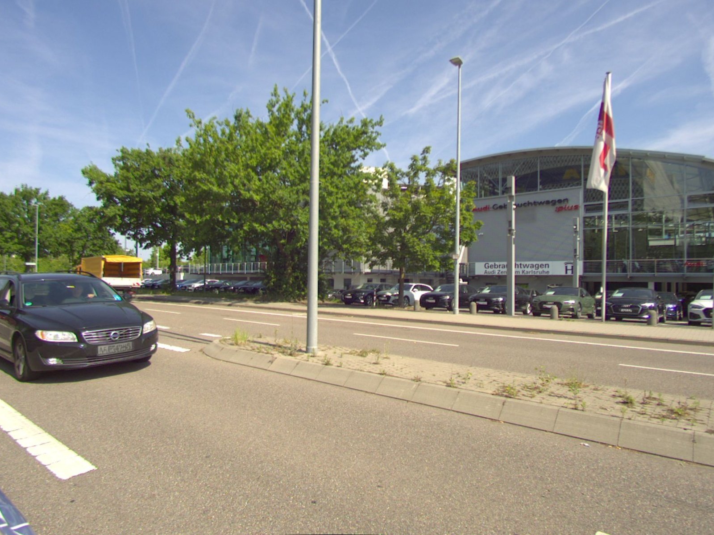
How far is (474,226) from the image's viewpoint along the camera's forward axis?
22.1m

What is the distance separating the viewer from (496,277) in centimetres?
3677

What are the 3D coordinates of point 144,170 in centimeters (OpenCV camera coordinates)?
(-1527, -674, 3122)

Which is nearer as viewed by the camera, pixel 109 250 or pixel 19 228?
pixel 109 250

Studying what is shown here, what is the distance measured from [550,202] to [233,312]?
2638 cm

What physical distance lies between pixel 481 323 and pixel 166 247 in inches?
1017

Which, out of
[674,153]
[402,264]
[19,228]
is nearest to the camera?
[402,264]

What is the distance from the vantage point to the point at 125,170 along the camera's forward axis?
101 feet

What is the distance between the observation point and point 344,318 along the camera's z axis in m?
18.4

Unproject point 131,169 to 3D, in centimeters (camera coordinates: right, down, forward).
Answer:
(-1590, -669, 3064)

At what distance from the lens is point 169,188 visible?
104 feet

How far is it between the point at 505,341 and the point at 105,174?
29.7 m

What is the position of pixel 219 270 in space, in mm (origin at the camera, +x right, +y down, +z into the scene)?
(-18672, 449, 59462)

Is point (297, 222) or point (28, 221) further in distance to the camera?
point (28, 221)

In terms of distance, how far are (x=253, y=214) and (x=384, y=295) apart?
10.5m

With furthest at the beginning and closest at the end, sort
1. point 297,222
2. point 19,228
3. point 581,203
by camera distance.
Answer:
point 19,228
point 581,203
point 297,222

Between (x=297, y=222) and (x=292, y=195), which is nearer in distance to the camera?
(x=292, y=195)

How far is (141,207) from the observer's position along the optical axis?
30352 mm

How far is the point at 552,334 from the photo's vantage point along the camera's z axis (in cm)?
1380

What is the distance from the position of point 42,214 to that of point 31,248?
4.84 m

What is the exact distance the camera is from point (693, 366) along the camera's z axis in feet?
26.6

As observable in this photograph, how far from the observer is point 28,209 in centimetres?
5982

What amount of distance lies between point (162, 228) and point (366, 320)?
84.6ft
